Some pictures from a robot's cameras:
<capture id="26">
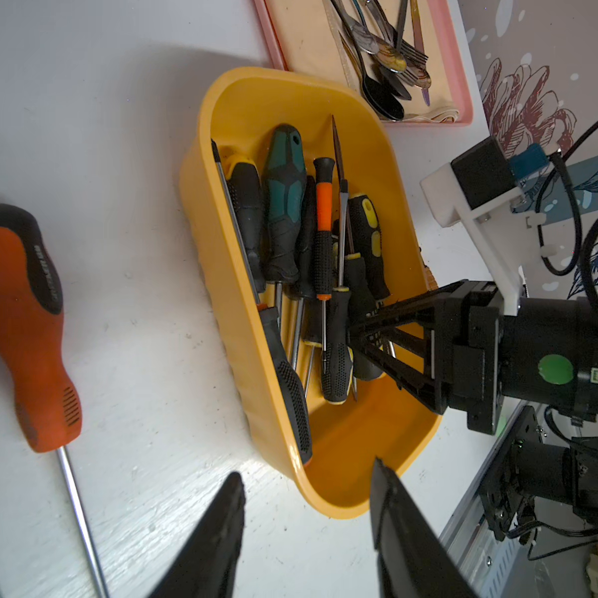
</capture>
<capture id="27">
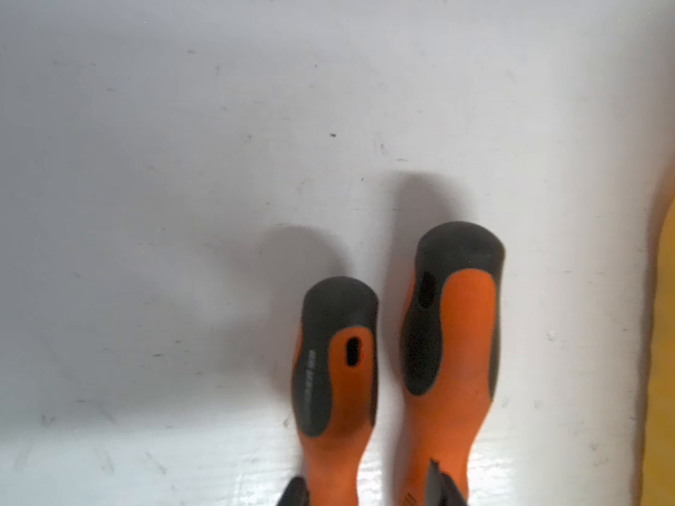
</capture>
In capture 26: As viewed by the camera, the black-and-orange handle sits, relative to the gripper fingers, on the left.
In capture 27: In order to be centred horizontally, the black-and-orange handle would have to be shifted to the left.
